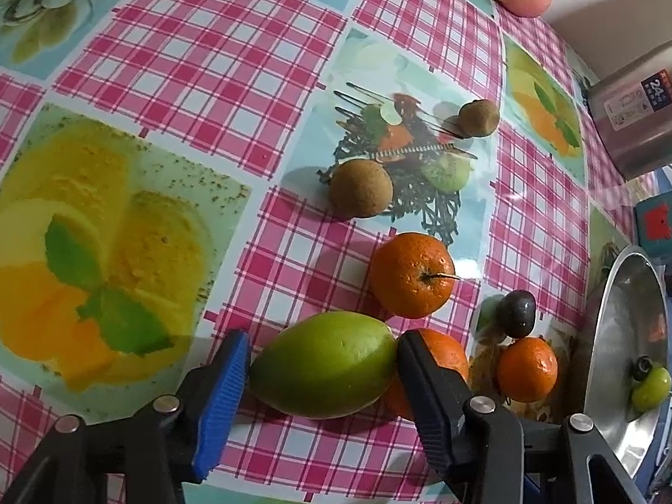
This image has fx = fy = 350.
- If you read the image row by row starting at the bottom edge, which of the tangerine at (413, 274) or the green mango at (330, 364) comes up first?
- the green mango
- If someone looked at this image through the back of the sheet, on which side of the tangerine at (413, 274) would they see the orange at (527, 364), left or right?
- left
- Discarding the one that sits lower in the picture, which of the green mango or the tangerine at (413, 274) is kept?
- the tangerine
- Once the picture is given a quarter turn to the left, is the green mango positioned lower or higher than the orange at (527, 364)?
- lower
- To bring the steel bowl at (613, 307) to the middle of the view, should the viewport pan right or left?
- right
